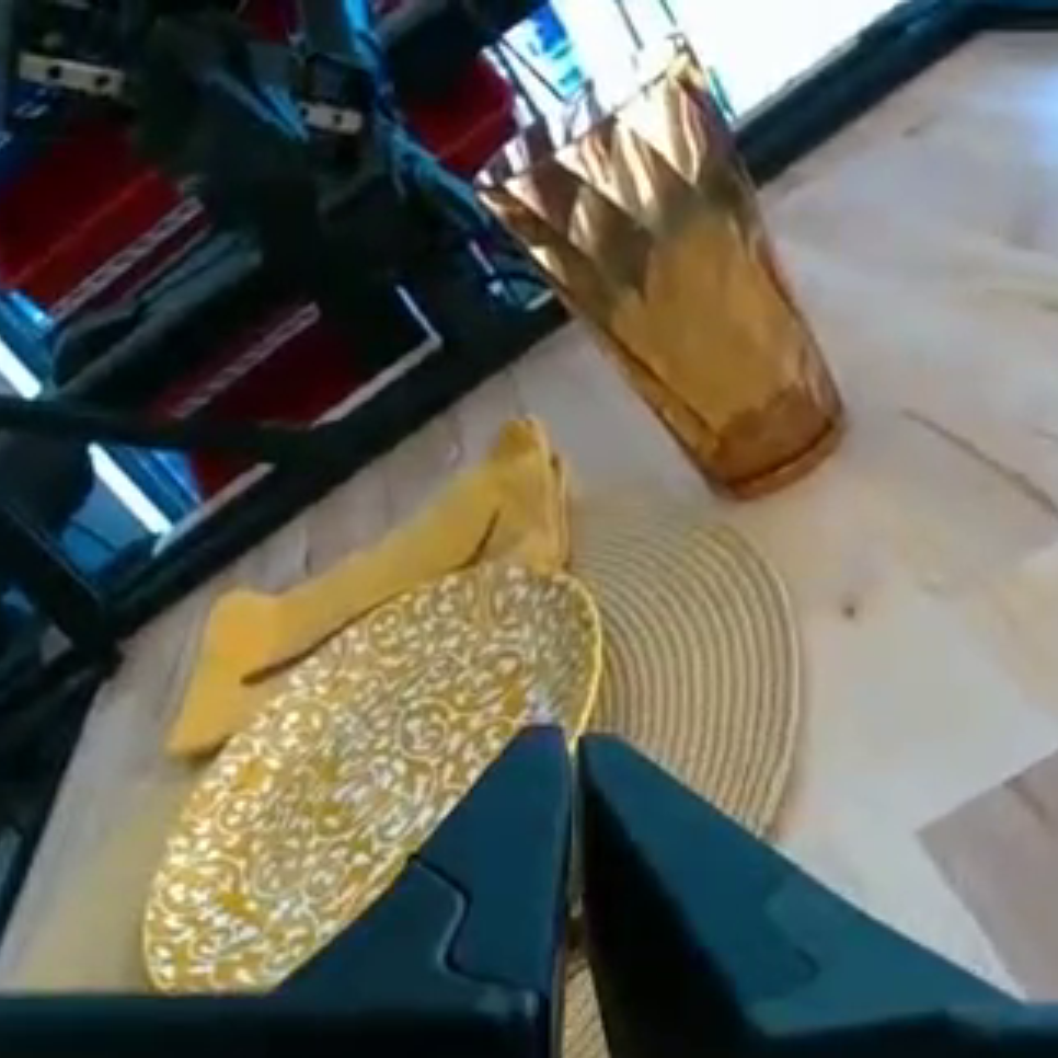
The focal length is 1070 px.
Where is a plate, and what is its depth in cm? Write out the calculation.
Position in the image: (336, 777)
Edge pixels: (145, 944), (576, 584)
Size in the image = √((576 − 145)² + (944 − 584)²) = 562 px
Actual size ≈ 22.4 cm
Depth = focal length × actual size / size in the image = 1070 × 22.4 / 562 = 42.6 cm
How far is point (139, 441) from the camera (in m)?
0.77
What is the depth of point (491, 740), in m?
0.41
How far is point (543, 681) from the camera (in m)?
0.41
